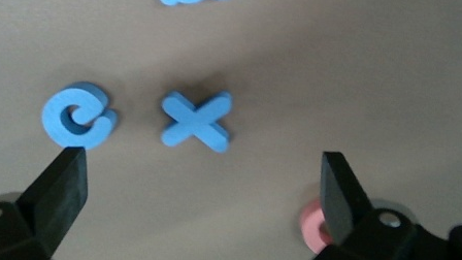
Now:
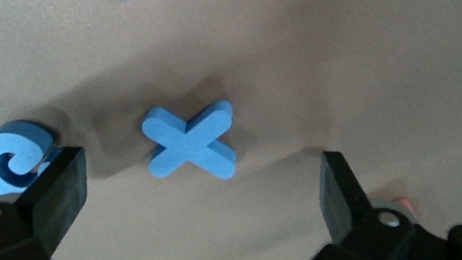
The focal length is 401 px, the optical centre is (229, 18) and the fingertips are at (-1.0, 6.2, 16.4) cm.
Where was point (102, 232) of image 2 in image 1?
[117, 187]
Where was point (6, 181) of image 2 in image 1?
[67, 128]
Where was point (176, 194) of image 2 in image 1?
[179, 160]
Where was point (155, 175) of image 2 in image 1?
[165, 144]
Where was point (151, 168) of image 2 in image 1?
[163, 137]
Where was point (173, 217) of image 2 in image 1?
[174, 180]
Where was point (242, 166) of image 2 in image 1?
[233, 143]
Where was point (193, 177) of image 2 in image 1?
[194, 148]
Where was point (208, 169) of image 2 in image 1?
[207, 143]
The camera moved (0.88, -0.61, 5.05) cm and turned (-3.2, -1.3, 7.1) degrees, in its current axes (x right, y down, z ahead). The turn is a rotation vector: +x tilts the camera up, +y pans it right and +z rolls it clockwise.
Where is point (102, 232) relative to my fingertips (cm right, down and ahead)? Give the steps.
Match in image 1: (117, 187)
Lens distortion: small
With the camera's turn undone = (117, 187) rotated by (3.2, 1.3, -7.1) degrees = (149, 172)
Parallax in y = 172 - 232 = -60 px
Pixels from centre = 172 - 18 = 154 px
Depth = (focal length * move down - pixels from centre * move ahead) / parallax = (401 * (-0.61) - 154 * 5.05) / (-60) = (-244.61 - 777.7) / (-60) = -1022.31 / (-60) = 17.0 cm
Right of the camera = (x - centre x) * depth / focal length = (102 - 229) * 17.0 / 401 = -5.4 cm
Down from the camera = (y - centre y) * depth / focal length = (232 - 18) * 17.0 / 401 = 9.1 cm
Offset = (right, down, depth) - fingertips = (-5.4, 9.1, 17.0) - (-1.0, 6.2, 16.4) = (-4.4, 2.9, 0.6) cm
Is that point where the fingertips would close? no
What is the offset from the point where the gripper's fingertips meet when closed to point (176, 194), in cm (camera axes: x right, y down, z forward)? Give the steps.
Match in image 1: (179, 160)
Lens distortion: small
With the camera's turn undone = (179, 160) rotated by (3.2, 1.3, -7.1) degrees = (205, 139)
Parallax in y = 139 - 194 = -55 px
Pixels from centre = 139 - 18 = 121 px
Depth = (focal length * move down - pixels from centre * move ahead) / parallax = (401 * (-0.61) - 121 * 5.05) / (-55) = (-244.61 - 611.05) / (-55) = -855.66 / (-55) = 15.6 cm
Right of the camera = (x - centre x) * depth / focal length = (176 - 229) * 15.6 / 401 = -2.1 cm
Down from the camera = (y - centre y) * depth / focal length = (194 - 18) * 15.6 / 401 = 6.8 cm
Offset = (right, down, depth) - fingertips = (-2.1, 6.8, 15.6) - (-1.0, 6.2, 16.4) = (-1.1, 0.6, -0.8) cm
Is that point where the fingertips would close? yes
